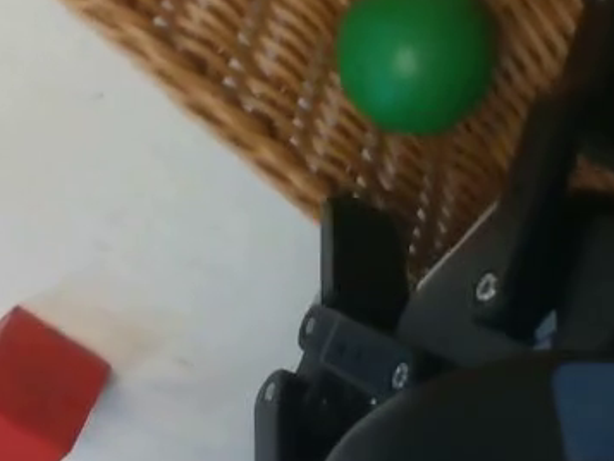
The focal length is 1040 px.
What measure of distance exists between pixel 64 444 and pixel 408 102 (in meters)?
0.230

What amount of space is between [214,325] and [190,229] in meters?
0.053

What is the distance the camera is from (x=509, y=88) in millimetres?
312

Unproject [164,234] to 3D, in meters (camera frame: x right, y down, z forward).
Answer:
(-0.055, 0.002, 0.403)

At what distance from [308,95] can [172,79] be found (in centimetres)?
4.1

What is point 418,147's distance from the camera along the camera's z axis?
0.314 meters

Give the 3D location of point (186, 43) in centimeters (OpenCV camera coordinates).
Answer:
(-3.1, -4.8, 27.0)

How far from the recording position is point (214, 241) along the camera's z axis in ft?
1.313

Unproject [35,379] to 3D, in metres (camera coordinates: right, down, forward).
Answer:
(-0.111, 0.061, 0.433)

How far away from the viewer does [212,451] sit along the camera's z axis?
49.3 cm

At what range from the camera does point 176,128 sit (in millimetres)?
367

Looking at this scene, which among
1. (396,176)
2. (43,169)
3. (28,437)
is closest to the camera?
(396,176)

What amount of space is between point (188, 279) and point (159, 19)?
6.58 inches

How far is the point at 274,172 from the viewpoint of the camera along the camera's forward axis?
28.4 centimetres

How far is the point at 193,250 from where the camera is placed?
1.332ft

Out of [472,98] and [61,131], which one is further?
[61,131]

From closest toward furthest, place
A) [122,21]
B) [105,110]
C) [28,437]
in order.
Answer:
1. [122,21]
2. [105,110]
3. [28,437]

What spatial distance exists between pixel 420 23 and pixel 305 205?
0.196 feet

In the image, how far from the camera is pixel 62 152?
38.4 cm

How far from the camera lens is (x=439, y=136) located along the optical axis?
0.320 metres

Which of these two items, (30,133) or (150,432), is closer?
(30,133)

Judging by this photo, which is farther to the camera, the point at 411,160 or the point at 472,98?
the point at 411,160

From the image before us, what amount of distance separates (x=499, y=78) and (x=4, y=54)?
16.8 centimetres
